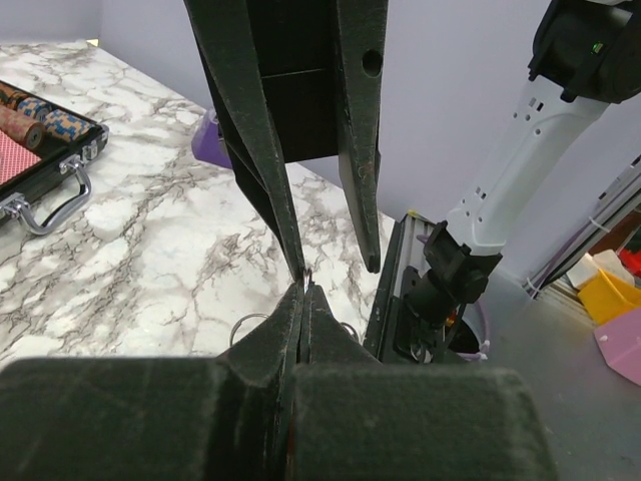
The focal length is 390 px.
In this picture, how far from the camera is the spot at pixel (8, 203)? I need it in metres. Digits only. 0.354
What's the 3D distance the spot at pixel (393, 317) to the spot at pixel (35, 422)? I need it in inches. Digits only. 20.9
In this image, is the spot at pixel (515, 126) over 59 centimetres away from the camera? no
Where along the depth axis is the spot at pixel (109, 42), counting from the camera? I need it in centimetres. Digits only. 81.5
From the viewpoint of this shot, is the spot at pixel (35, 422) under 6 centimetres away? yes
